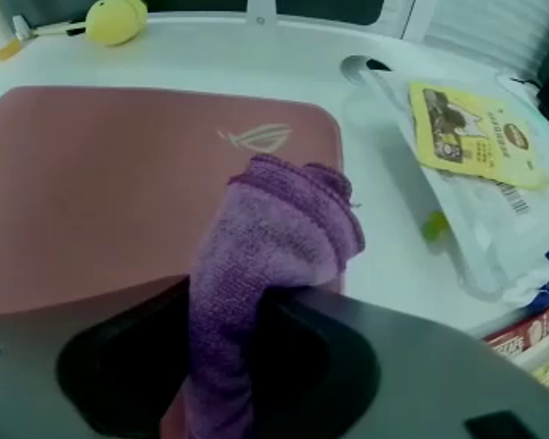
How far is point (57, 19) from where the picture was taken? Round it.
Roughly 9 in
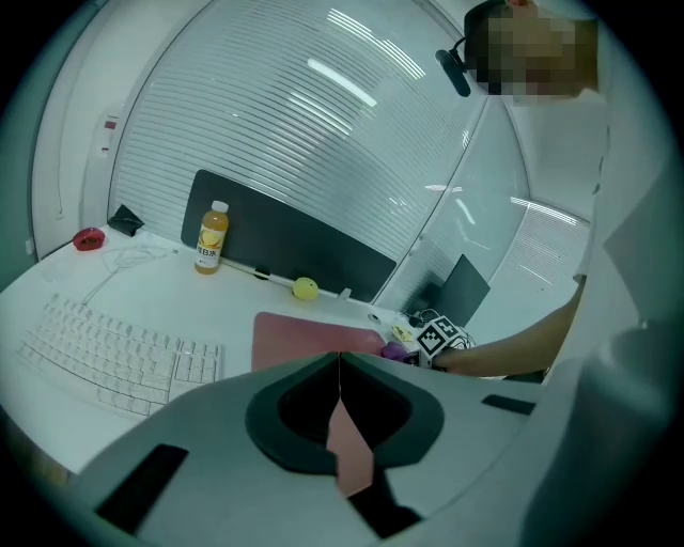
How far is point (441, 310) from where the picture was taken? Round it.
Roughly 32 in
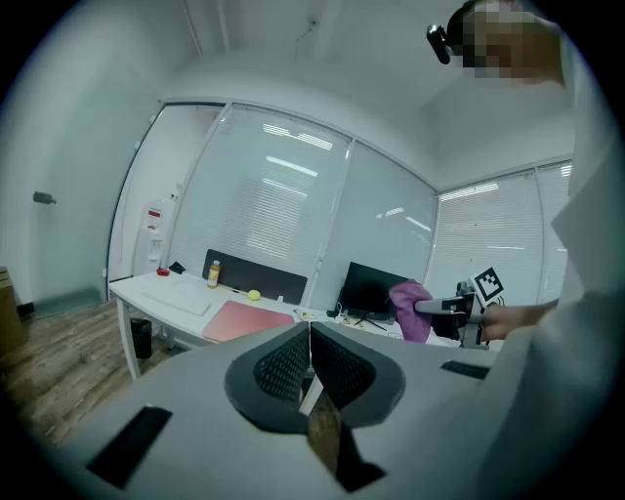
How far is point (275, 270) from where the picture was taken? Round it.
Roughly 42 in
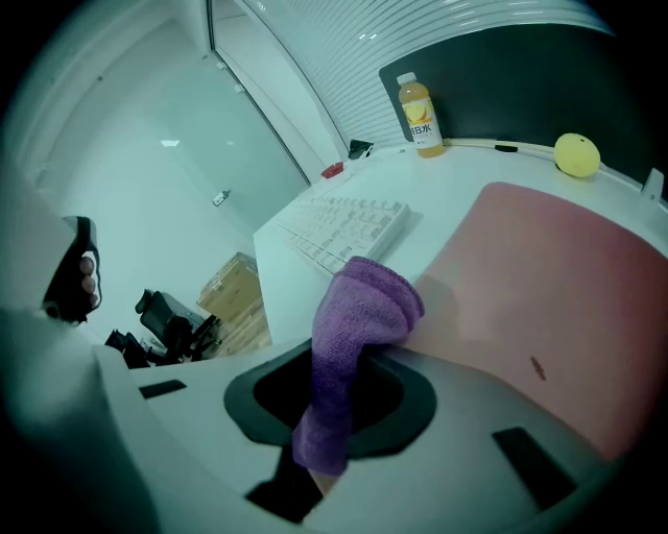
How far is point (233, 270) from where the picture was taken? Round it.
Roughly 57 in
